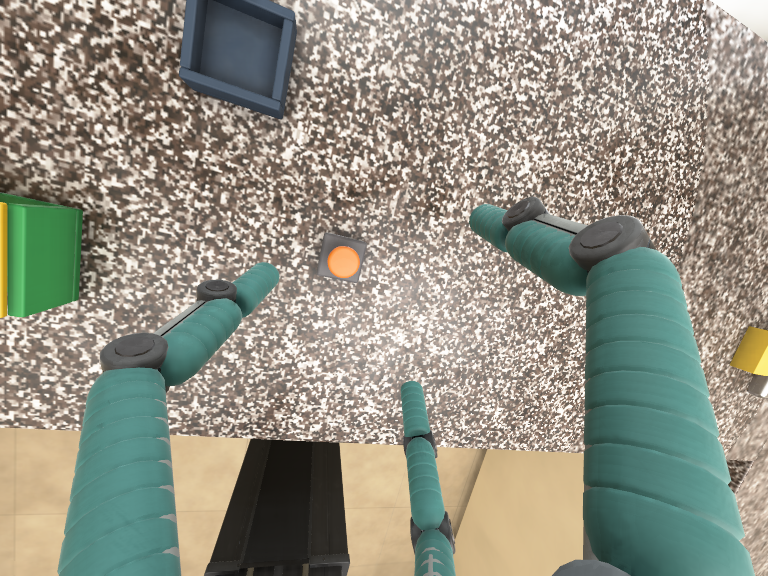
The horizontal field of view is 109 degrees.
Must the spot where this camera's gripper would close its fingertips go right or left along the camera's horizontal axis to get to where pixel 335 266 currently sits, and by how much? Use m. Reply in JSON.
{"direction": "left", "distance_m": 0.055}

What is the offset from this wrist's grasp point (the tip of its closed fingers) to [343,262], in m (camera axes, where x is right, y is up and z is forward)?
(-0.047, 0.037, 0.137)

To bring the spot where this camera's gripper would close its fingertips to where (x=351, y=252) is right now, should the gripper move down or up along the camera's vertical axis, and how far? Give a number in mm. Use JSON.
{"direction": "up", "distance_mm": 48}

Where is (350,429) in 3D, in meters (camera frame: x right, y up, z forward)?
(-0.051, -0.215, 0.415)

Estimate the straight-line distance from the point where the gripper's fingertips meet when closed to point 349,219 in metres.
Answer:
0.207

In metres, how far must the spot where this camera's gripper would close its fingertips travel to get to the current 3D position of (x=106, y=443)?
0.127

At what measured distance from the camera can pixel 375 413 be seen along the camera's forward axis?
41.9cm

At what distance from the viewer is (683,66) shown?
1.306 feet

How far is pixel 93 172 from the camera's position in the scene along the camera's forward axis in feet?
0.919

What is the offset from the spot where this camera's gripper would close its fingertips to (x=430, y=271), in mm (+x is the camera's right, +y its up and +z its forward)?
(64, 32, 218)

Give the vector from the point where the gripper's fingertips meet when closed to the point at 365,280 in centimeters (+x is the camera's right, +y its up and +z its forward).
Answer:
(-2.6, 1.9, 20.1)

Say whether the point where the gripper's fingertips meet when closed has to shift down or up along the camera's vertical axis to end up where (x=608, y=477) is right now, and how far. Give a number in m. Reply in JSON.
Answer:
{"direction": "down", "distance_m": 0.018}

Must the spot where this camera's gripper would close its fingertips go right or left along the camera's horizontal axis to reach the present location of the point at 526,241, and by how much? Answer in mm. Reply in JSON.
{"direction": "right", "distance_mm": 45}

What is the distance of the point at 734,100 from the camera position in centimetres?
43.1

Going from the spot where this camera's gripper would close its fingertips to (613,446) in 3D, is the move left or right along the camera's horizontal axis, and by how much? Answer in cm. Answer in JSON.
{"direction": "right", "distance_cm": 3.2}

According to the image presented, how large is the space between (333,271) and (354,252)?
1.24 inches

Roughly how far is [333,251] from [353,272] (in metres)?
0.032

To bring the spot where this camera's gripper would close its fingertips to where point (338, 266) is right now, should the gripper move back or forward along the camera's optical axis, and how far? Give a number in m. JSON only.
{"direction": "forward", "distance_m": 0.137}

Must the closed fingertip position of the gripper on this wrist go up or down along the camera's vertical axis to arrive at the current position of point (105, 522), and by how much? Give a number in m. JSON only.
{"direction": "down", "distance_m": 0.032}

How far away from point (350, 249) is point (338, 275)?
32mm
